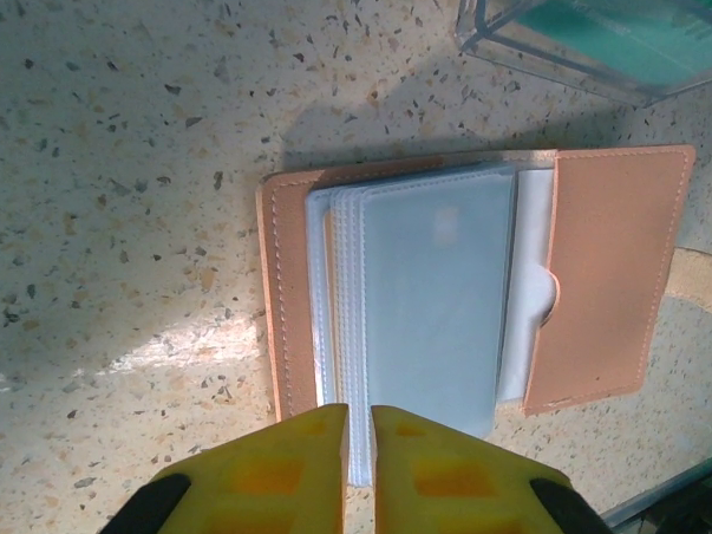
The distance from the camera to the spot at <621, 195> is 16.1 centimetres.
In the comparison between the spot at <407, 141> and the spot at <188, 44>, the closer to the camera is the spot at <188, 44>.
From the lens, the spot at <346, 320> is about 12.6 centimetres away.
Between the spot at <151, 246> and the spot at <536, 73>, the one lying at greater depth is the spot at <536, 73>.
Relative to the camera, the spot at <15, 307> sits at a depth of 9.6 centimetres.
In the real scene, the spot at <15, 307> and the spot at <151, 246> are separated by 3.0 centimetres, point to point.
The segment joining the spot at <188, 44> and the spot at <536, 73> has a length of 11.0 centimetres.
